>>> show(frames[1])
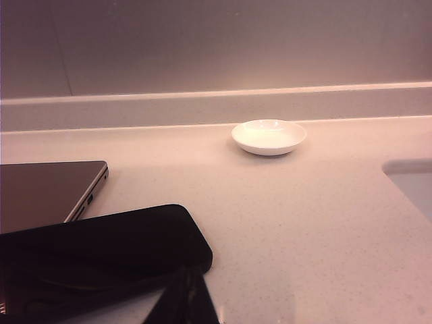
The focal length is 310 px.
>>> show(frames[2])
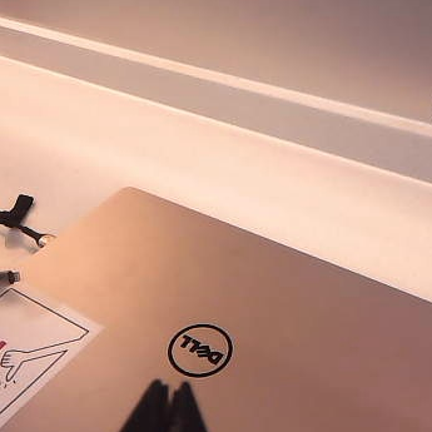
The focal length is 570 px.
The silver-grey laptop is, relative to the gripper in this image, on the right.
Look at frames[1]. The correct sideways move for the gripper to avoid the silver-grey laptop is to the right.
